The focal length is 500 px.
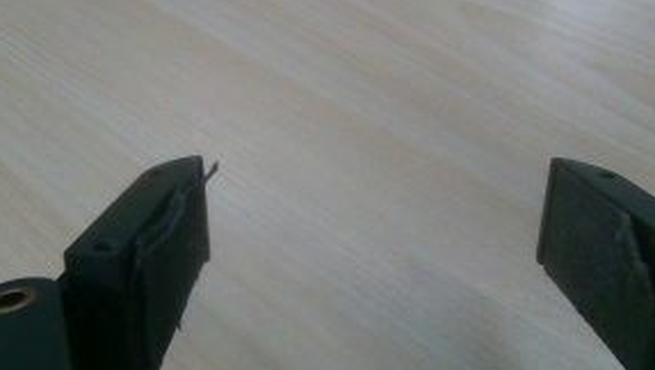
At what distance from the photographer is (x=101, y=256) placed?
0.208 ft

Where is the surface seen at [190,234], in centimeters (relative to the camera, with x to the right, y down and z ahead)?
(-2.3, 0.8, 8.6)

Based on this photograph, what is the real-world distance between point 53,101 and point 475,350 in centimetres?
16.0

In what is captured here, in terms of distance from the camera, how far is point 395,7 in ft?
0.61

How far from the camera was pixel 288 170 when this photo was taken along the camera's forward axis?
0.512 feet

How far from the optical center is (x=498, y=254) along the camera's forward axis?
0.456 feet

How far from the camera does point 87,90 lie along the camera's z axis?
17.7 centimetres

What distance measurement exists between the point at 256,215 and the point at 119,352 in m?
0.08

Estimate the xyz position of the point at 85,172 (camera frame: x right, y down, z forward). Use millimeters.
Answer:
(-78, -4, 160)

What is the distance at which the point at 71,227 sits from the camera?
151 mm

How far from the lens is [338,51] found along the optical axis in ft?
0.58

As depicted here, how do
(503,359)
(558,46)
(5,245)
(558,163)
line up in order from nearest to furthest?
(558,163)
(503,359)
(5,245)
(558,46)

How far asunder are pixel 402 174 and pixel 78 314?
0.345 feet

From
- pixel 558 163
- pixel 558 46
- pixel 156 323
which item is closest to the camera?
pixel 156 323

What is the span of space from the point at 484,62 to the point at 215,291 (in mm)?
117

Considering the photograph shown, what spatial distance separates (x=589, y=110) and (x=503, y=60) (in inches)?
1.30

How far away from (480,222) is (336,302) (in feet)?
0.15

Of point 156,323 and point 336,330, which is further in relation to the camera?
point 336,330

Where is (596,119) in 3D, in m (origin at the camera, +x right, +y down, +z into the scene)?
(0.086, -0.021, 0.158)

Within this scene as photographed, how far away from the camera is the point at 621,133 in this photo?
15.4cm

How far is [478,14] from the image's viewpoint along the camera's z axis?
0.18 meters

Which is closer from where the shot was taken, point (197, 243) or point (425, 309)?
point (197, 243)

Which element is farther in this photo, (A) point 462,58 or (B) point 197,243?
(A) point 462,58
